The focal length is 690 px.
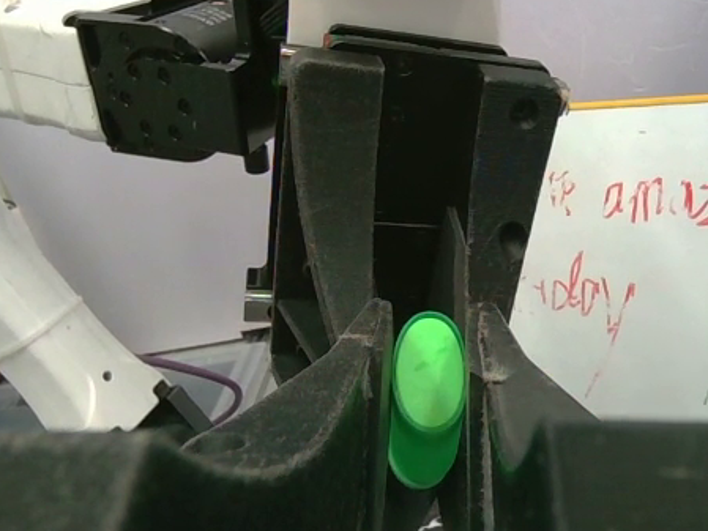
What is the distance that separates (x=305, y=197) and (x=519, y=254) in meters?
0.06

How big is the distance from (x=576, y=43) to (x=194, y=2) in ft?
1.43

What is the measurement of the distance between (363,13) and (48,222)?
2.287 feet

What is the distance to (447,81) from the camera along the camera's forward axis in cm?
17.3

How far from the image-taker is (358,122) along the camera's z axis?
165mm

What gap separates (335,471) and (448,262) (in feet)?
0.37

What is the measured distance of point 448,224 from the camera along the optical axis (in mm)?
178

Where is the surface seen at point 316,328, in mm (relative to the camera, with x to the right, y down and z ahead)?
(-9, 17, 190)

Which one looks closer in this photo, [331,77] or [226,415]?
[331,77]

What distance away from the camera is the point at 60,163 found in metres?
0.75

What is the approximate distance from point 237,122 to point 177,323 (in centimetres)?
60.8

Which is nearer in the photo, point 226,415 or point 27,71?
point 27,71

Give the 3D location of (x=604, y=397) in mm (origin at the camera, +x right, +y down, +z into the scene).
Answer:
(185, 98, 486)

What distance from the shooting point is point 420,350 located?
13.5 centimetres

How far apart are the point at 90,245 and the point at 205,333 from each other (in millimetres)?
159

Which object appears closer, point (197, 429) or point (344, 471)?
point (344, 471)

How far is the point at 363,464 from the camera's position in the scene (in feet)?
0.29

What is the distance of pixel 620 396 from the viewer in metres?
0.48

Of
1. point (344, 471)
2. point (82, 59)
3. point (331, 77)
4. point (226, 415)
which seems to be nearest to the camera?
point (344, 471)

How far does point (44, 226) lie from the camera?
31.35 inches

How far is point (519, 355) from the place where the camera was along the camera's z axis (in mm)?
107

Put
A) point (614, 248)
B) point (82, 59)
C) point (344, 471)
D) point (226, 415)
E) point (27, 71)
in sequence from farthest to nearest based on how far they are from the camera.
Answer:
point (226, 415)
point (614, 248)
point (27, 71)
point (82, 59)
point (344, 471)

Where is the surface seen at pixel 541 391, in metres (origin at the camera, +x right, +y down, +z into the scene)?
(0.025, 0.017, 0.090)
